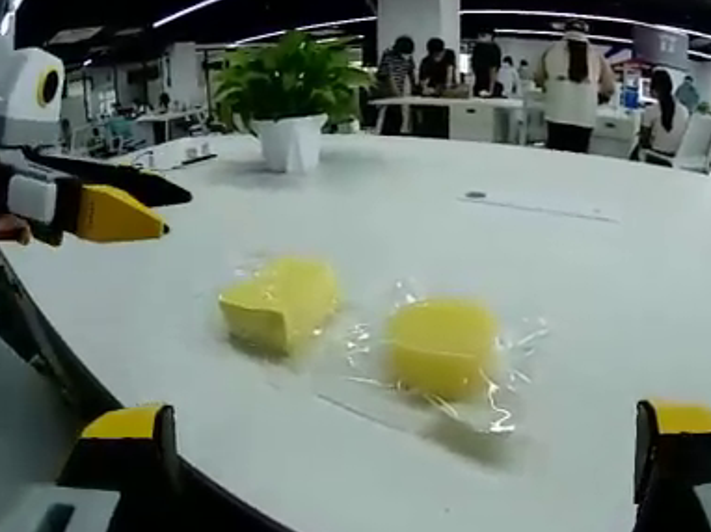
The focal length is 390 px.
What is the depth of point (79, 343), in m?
0.282
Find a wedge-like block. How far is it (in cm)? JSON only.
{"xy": [280, 304], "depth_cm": 29.8}
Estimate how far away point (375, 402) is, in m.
0.254
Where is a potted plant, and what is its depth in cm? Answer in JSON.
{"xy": [296, 86], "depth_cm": 77.3}
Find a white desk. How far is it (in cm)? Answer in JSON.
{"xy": [702, 356], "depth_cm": 26.4}
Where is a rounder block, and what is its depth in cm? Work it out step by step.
Position in the image: (443, 346)
Edges: (389, 350), (496, 350)
Size in the image = 496 - 389 = 107 px
Real size ~ 7.2 cm
Depth = focal length * real size / size in the image = 390 * 7.2 / 107 = 26.2 cm
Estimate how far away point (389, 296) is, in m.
0.384
